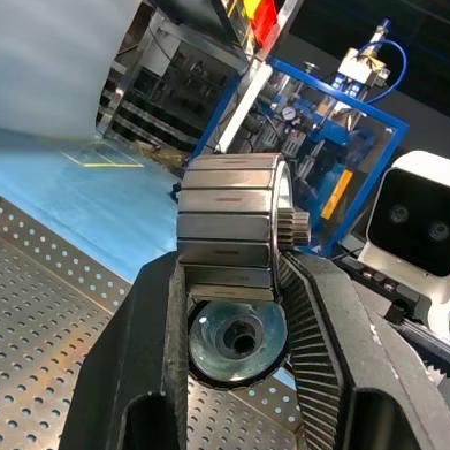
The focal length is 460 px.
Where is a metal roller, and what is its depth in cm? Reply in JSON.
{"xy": [238, 218], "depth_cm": 9.5}
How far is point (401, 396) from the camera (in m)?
0.060
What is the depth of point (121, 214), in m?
0.800
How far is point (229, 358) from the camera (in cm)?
11.7
